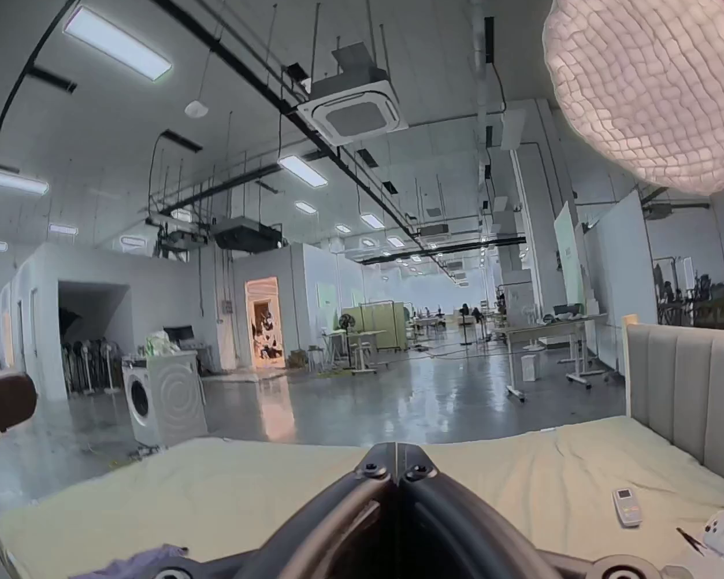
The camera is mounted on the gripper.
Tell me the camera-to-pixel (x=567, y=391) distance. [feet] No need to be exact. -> 9
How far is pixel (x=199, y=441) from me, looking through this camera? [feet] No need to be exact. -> 5
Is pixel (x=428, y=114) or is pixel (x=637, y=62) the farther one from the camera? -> pixel (x=428, y=114)
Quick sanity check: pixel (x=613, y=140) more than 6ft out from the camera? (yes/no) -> No
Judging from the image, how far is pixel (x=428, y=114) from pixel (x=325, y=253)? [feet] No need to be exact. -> 14
